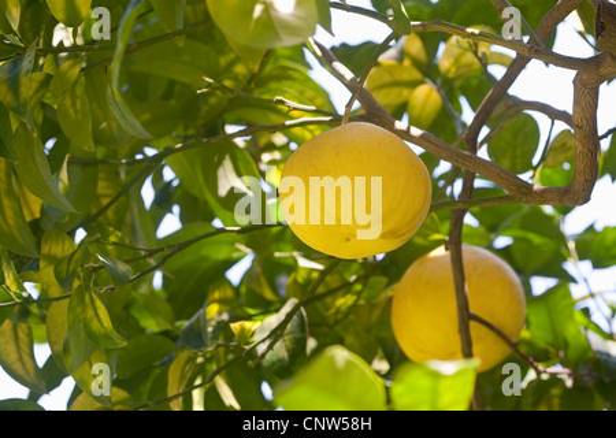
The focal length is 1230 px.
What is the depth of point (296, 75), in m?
1.325
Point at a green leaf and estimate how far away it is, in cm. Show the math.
Location: (333, 385)
Edge pixels: (274, 389), (382, 381)
Apparent size = sqrt((382 - 274)**2 + (389 - 381)**2) = 108 px
True size ~ 6.0 cm
Distance = focal length * true size / apparent size = 1230 * 6.0 / 108 = 68.3 cm
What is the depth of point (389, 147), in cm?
94.0
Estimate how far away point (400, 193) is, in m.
0.943
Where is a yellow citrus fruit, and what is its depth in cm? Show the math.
Location: (355, 192)
Edge pixels: (281, 193), (430, 189)
Apparent size = sqrt((430 - 281)**2 + (193 - 189)**2) = 149 px
True size ~ 11.5 cm
Distance = focal length * true size / apparent size = 1230 * 11.5 / 149 = 94.9 cm
